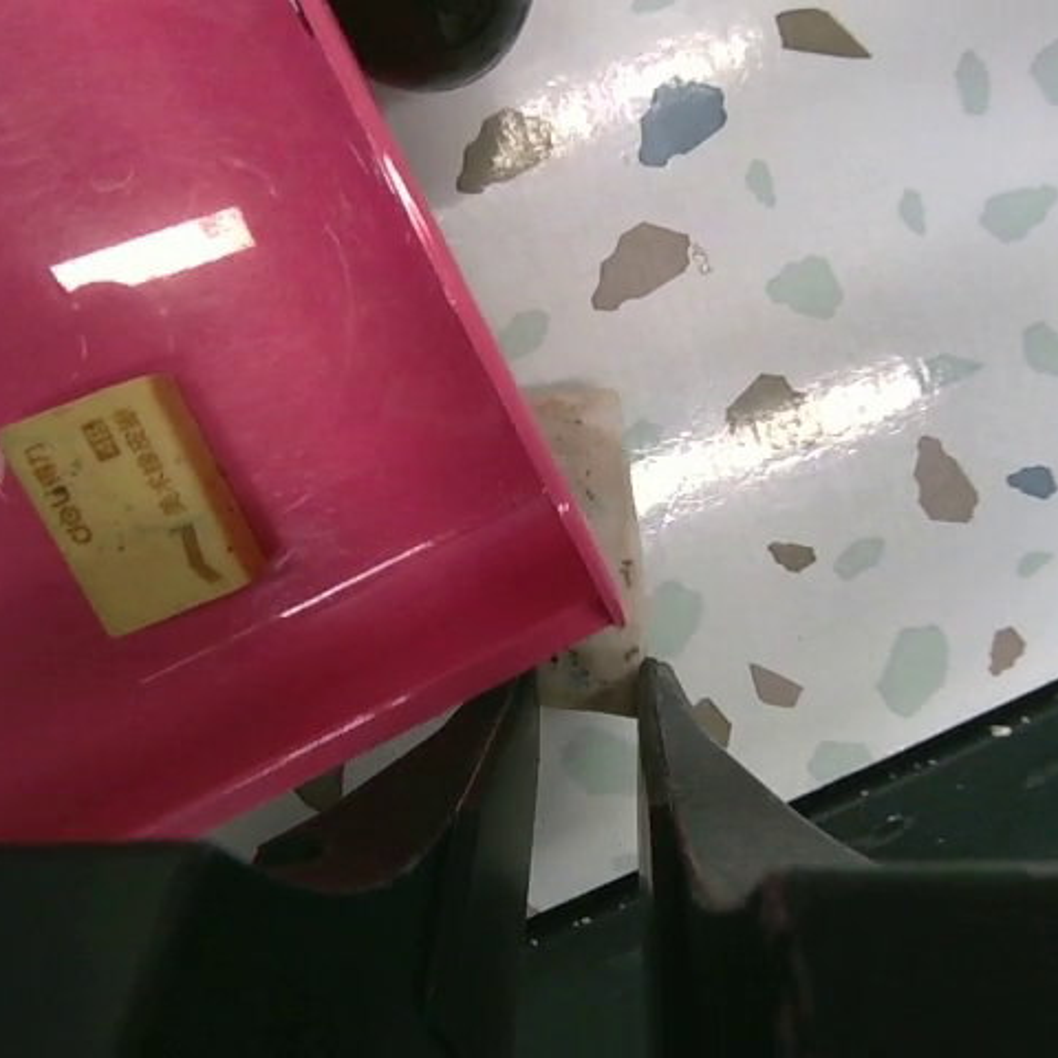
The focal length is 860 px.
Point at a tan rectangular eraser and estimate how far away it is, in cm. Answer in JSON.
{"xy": [120, 474], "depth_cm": 13.2}
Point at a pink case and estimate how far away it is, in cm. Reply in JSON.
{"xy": [164, 186], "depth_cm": 13.6}
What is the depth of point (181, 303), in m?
0.138
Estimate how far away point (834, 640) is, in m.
0.181
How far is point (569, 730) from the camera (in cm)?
17.3
